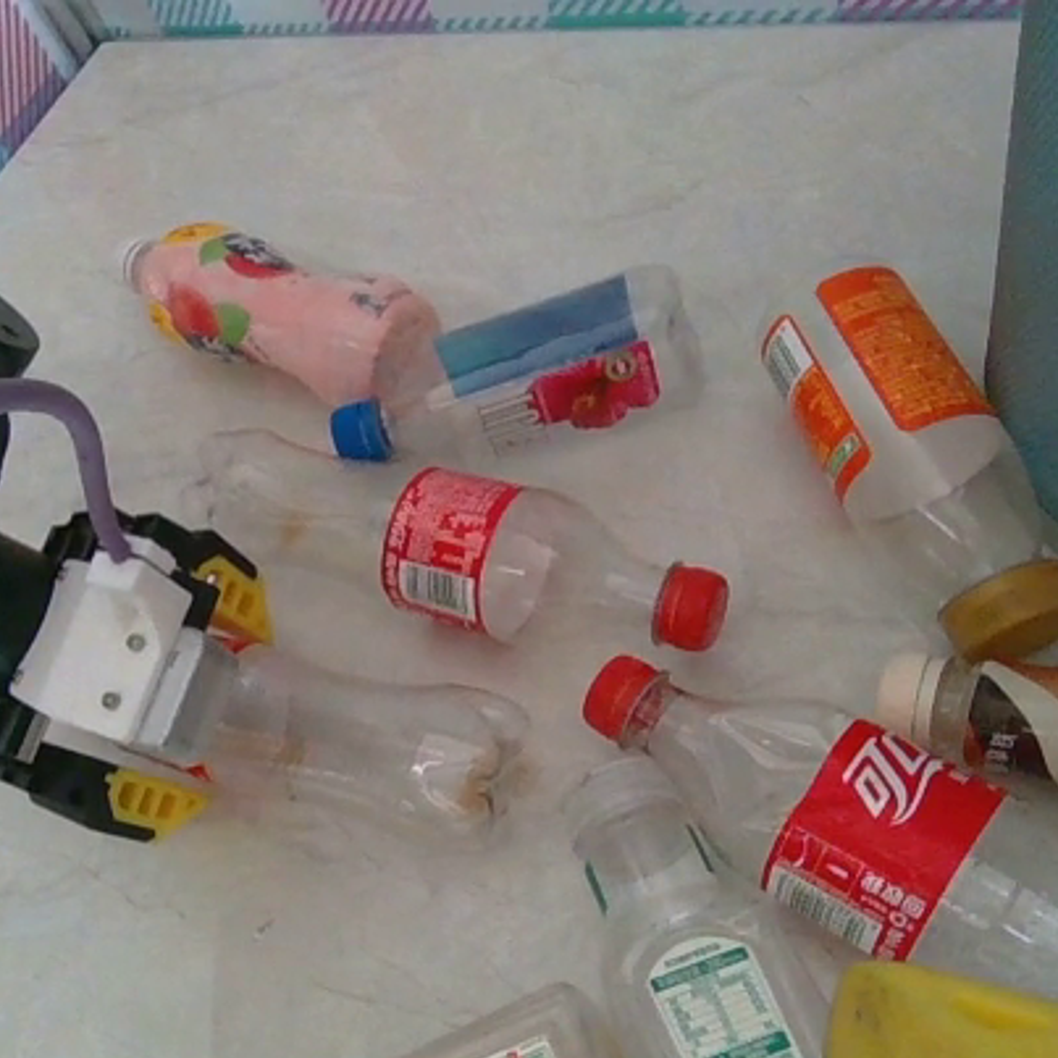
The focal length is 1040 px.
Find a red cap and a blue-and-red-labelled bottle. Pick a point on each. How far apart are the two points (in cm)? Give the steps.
Red cap: pixel (691, 605), depth ≈ 36.5 cm
Blue-and-red-labelled bottle: pixel (605, 353), depth ≈ 42.3 cm
Difference across the image ≈ 10.7 cm
Depth difference = 42.3 − 36.5 = 5.8 cm
Total distance = √(difference across the image² + depth difference²) = √(10.7² + 5.8²) = 12.2 cm
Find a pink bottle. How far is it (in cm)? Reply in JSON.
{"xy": [224, 290], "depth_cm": 51.7}
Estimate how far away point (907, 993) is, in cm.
8.2
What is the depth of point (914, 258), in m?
0.453
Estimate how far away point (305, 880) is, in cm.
41.6
